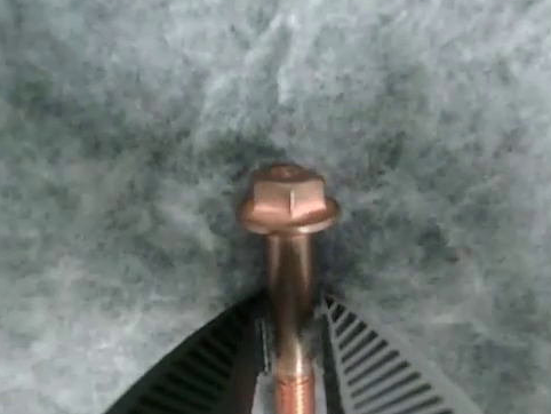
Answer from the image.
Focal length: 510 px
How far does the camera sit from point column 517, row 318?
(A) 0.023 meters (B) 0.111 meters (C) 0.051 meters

(B)

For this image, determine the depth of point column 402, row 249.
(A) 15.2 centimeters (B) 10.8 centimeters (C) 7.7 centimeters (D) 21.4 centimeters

(B)

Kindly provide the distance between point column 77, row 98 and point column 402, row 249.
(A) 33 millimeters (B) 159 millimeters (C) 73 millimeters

(C)

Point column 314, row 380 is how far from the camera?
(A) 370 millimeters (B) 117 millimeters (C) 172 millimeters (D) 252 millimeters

(B)

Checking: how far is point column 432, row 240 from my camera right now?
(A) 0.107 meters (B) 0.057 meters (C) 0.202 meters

(A)

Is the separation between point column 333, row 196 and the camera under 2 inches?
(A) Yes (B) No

(B)

